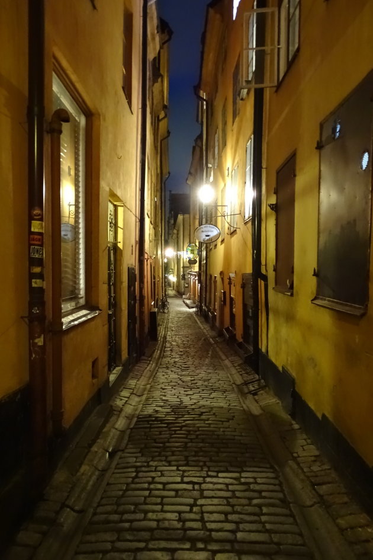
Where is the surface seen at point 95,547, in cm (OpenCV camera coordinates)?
(-75, 219, 327)

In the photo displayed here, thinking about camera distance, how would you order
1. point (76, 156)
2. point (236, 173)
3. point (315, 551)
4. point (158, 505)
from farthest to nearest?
point (236, 173) → point (76, 156) → point (158, 505) → point (315, 551)

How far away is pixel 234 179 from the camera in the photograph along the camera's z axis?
12828mm

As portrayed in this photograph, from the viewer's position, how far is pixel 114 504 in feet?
12.8

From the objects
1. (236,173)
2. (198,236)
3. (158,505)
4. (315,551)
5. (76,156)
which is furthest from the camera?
(198,236)

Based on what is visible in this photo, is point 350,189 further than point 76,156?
No

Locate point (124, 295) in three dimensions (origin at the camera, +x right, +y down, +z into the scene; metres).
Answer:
(-1.40, 0.35, 9.04)

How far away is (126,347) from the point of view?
30.0ft

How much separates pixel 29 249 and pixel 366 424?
3468 millimetres

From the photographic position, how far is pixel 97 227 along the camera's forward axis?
622 centimetres

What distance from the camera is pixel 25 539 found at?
3.28m

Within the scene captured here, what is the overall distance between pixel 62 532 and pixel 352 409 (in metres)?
2.92

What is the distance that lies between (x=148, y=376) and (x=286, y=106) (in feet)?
20.8

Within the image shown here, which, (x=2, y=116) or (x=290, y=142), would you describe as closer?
(x=2, y=116)

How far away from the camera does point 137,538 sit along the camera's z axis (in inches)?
133

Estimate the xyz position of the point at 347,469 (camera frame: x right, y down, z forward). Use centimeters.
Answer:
(163, 192, 405)

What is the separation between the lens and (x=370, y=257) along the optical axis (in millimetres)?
3660

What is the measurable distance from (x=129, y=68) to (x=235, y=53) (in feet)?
15.8

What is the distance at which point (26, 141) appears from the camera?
3.62 m

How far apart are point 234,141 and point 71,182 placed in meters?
8.50

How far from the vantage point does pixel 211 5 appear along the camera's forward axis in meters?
15.4

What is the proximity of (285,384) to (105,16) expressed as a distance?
684 cm

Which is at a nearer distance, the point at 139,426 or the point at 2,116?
the point at 2,116
